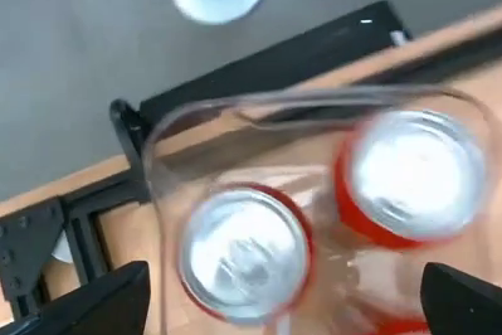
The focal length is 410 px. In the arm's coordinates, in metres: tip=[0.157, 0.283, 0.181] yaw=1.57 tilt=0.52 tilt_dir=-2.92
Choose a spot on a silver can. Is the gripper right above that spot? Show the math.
Silver can: pixel (247, 242)
Going straight down, the gripper lands at: (280, 279)
Error right in the picture ~ -0.016 m
Error up in the picture ~ 0.018 m
Picture right, in the arm's axes = (cos(yaw), sin(yaw)) = (cos(1.57), sin(1.57)) = (0.001, 1.000)
Picture up, in the arm's axes = (-sin(yaw), cos(yaw)) = (-1.000, 0.001)
Move = error right * picture right + error up * picture up = -0.016 * (0.001, 1.000) + 0.018 * (-1.000, 0.001) = (-0.018, -0.016) m
New position = tip + move = (0.157, 0.283) + (-0.018, -0.016) = (0.139, 0.267) m
Length of the move = sqrt((-0.018)**2 + (-0.016)**2) = 0.024 m
Lined up (within 0.02 m)? 0.024 >= 0.02, so no
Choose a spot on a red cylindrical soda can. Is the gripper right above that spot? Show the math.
Red cylindrical soda can: pixel (409, 170)
Going straight down, the gripper lands at: (280, 279)
Error right in the picture ~ 0.056 m
Error up in the picture ~ 0.046 m
Picture right, in the arm's axes = (cos(yaw), sin(yaw)) = (cos(1.57), sin(1.57)) = (0.001, 1.000)
Picture up, in the arm's axes = (-sin(yaw), cos(yaw)) = (-1.000, 0.001)
Move = error right * picture right + error up * picture up = 0.056 * (0.001, 1.000) + 0.046 * (-1.000, 0.001) = (-0.046, 0.056) m
New position = tip + move = (0.157, 0.283) + (-0.046, 0.056) = (0.111, 0.339) m
Length of the move = sqrt((-0.046)**2 + 0.056**2) = 0.072 m
Lined up (within 0.02 m)? 0.072 >= 0.02, so no
